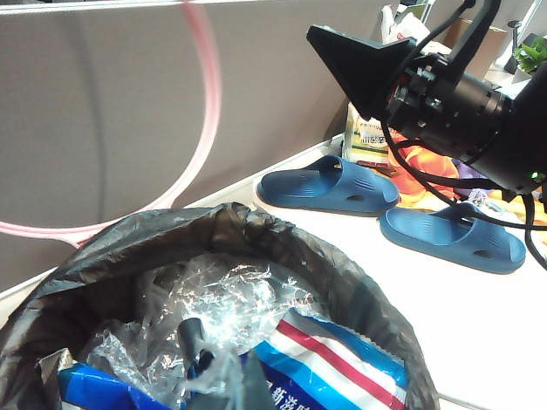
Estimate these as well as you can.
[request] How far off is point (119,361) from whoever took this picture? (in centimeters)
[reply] About 23.2 centimeters.
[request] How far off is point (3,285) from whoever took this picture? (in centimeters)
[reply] About 48.3 centimeters.
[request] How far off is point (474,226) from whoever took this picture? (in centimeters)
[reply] About 70.0 centimeters.
